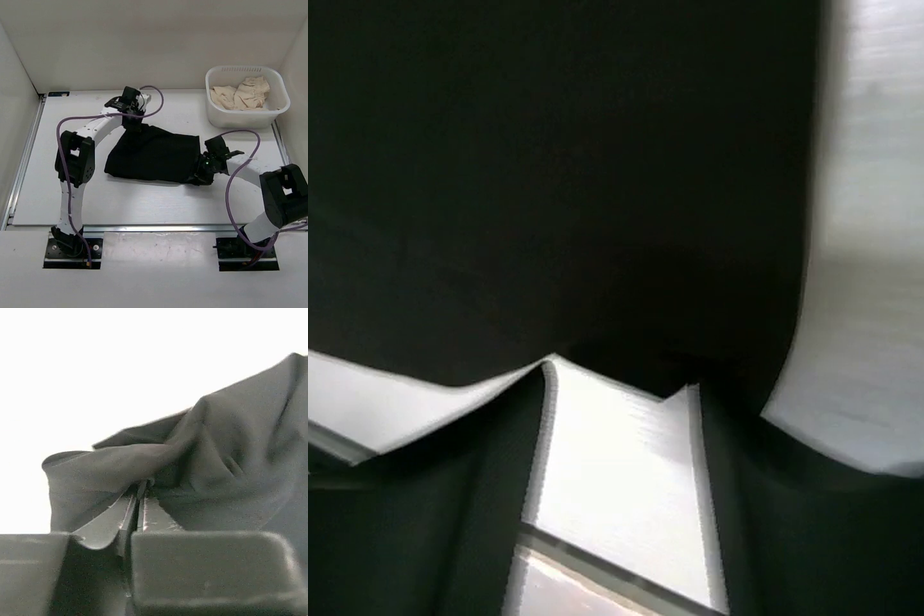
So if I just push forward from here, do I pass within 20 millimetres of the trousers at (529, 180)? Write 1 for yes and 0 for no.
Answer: 0
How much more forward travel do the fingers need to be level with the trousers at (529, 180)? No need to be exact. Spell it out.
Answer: thirty millimetres
